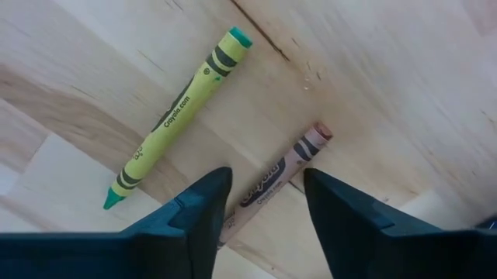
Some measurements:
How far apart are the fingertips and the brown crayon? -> 0.1 centimeters.
